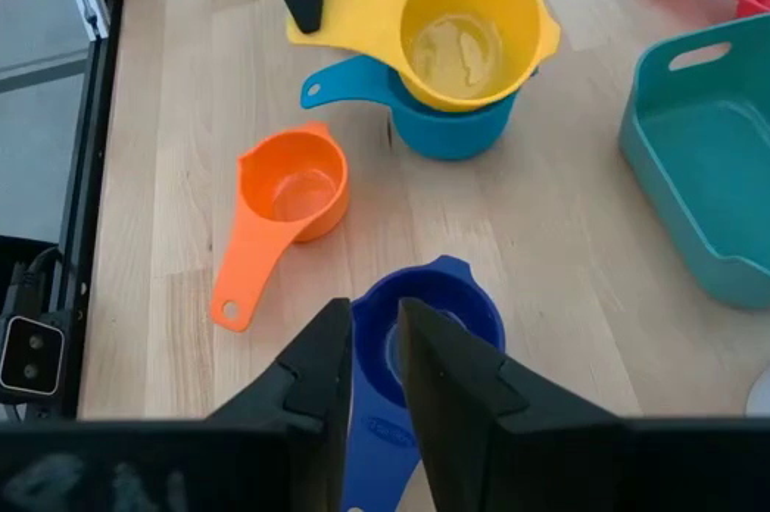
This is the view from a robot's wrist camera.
The dark blue cup at pixel (483, 315) lies ahead of the gripper tips, along the gripper axis, by 11 centimeters.
The left/right gap between the gripper fingers and the dark blue cup at pixel (483, 315) measures 6 centimeters right.
In its own frame, the gripper should go toward the yellow measuring cup at pixel (470, 41) by 7 centimeters right and 7 centimeters up.
Seen from the wrist camera, the light blue cup at pixel (448, 122) is offset from the fingertips by 6 centimeters right.
Measured along the approach axis, the fingertips are short of the light blue cup at pixel (448, 122) by 19 centimeters.
